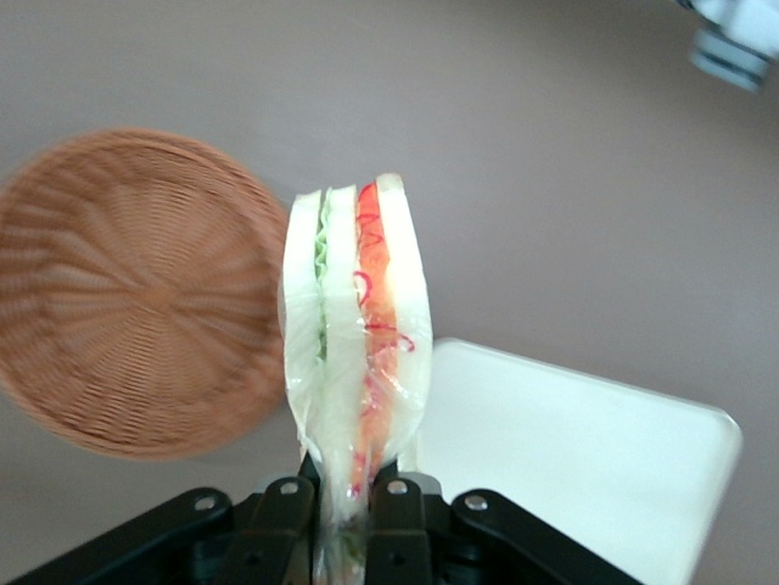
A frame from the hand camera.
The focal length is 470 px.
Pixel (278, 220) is 0.06 m above the table.
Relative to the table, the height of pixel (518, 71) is 0.00 m.
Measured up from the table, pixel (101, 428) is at 0.04 m.
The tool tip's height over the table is 0.32 m.
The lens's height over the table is 0.48 m.
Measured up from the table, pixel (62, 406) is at 0.04 m.
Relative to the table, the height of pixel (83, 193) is 0.02 m.
